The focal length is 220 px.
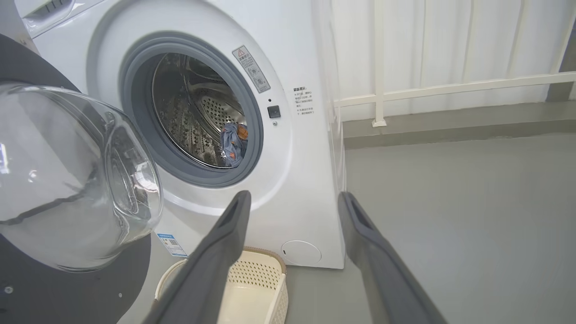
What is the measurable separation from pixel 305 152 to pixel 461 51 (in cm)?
99.9

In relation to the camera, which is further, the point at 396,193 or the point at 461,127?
the point at 461,127

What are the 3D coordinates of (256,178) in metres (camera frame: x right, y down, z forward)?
(-0.067, 0.039, 0.492)

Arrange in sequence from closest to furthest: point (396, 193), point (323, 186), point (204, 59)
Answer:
point (204, 59) < point (323, 186) < point (396, 193)

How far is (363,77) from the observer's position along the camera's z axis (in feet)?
3.498

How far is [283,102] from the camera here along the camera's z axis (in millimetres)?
383

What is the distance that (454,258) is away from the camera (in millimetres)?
530

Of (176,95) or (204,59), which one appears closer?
(204,59)

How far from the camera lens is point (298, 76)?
34.3cm

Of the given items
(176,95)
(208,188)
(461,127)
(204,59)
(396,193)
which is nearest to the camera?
(204,59)

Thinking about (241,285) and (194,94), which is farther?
(194,94)

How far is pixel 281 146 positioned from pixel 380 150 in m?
0.751

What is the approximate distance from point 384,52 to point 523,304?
3.214ft

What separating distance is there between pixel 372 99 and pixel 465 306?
2.824 ft

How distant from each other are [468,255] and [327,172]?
1.452ft

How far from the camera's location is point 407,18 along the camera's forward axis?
2.988 feet

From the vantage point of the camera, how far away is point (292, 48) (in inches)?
12.80

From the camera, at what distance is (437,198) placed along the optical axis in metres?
0.714

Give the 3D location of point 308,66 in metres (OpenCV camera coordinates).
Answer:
(0.033, -0.144, 0.333)

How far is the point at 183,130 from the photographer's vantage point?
0.693 meters

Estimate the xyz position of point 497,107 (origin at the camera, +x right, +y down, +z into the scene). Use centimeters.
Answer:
(100.0, -25.6, 100.5)

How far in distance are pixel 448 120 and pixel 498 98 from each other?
10.64 inches

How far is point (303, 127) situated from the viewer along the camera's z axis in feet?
1.256
